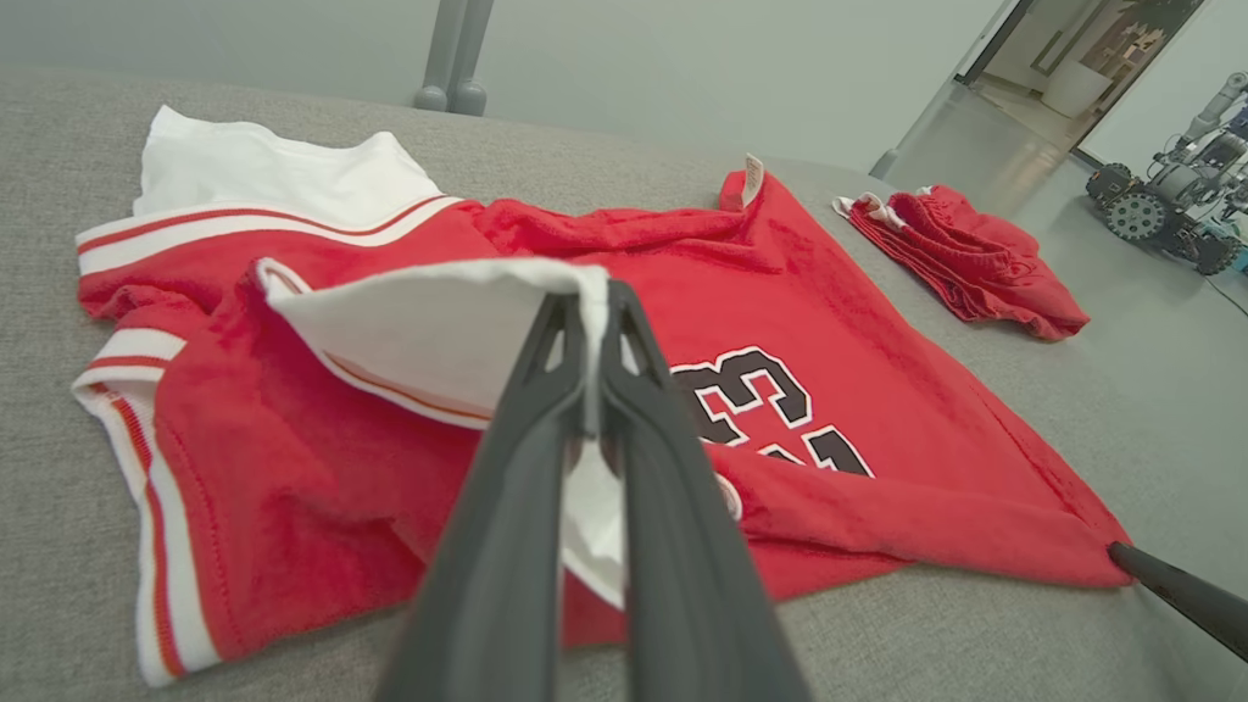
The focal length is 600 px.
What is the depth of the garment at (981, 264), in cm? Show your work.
True size ≈ 16.4 cm
Opposite edges: (898, 192), (1064, 336)
Size in the image = √((1064 - 898)² + (336 - 192)²) = 220 px
Distance from the camera = focal length · true size / size in the image = 600 · 16.4 / 220 = 44.7 cm
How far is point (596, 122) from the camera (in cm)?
84.4
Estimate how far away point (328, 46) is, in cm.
61.5
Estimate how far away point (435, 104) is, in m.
0.697
